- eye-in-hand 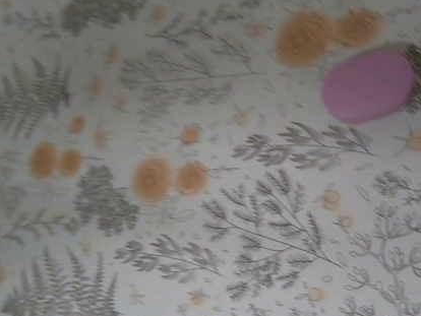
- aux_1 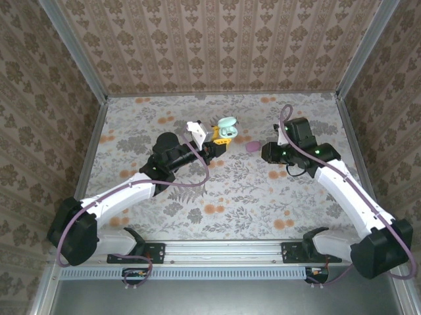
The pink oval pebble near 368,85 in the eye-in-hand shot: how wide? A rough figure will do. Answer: 6 cm
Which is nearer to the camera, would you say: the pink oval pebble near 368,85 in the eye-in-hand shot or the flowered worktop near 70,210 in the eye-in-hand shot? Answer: The pink oval pebble
